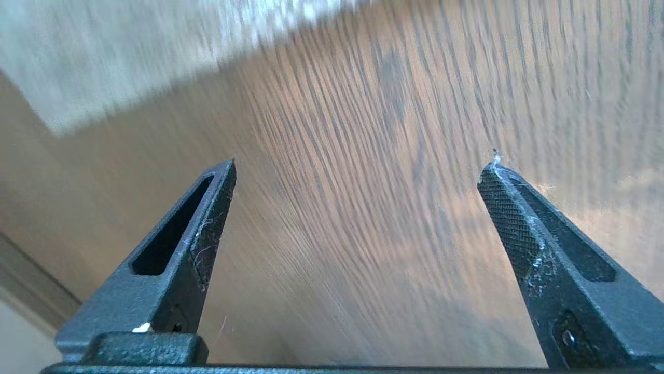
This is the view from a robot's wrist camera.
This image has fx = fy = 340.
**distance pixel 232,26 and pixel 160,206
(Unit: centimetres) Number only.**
24.4

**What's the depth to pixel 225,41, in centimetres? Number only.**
21.8

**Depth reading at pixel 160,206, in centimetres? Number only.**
37.4

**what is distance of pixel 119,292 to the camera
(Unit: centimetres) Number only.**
6.9

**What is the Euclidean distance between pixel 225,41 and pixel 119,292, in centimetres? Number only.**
19.2

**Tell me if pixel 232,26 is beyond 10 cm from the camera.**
Yes

